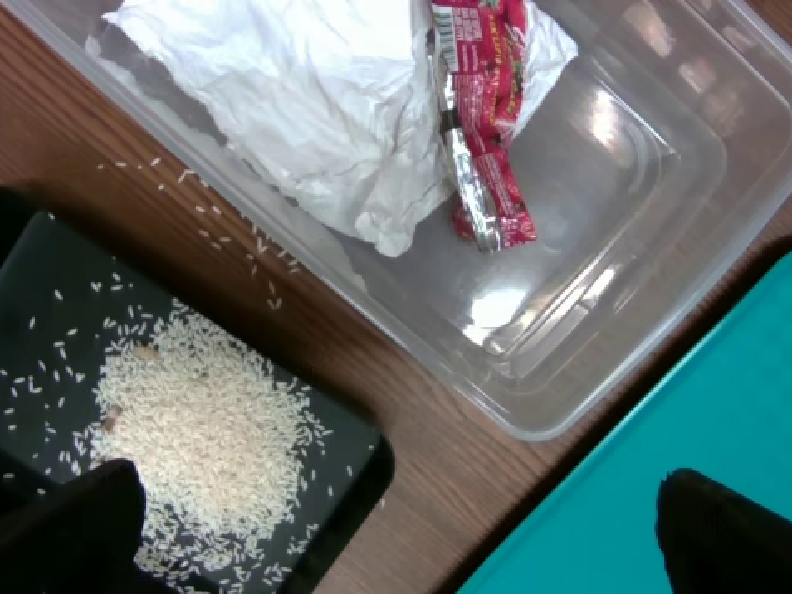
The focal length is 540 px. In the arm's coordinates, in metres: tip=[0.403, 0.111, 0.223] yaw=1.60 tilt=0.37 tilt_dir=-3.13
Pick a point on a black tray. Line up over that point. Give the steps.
Black tray: at (12, 256)
Spot straight below the gripper: (398, 325)
Offset right in the image ~ -0.231 m
Offset up in the image ~ 0.038 m
Image right, in the arm's axes = (cos(yaw), sin(yaw)) = (cos(1.60), sin(1.60)) = (-0.029, 1.000)
Image up, in the arm's axes = (-sin(yaw), cos(yaw)) = (-1.000, -0.029)
Move = offset right * image right + offset up * image up = -0.231 * (-0.029, 1.000) + 0.038 * (-1.000, -0.029) = (-0.031, -0.232) m
Target = tip + move = (0.403, 0.111) + (-0.031, -0.232) = (0.372, -0.121) m
Distance to move = sqrt((-0.031)**2 + (-0.232)**2) = 0.234 m
Lined up before moving (within 0.02 m)? 0.234 >= 0.02, so no
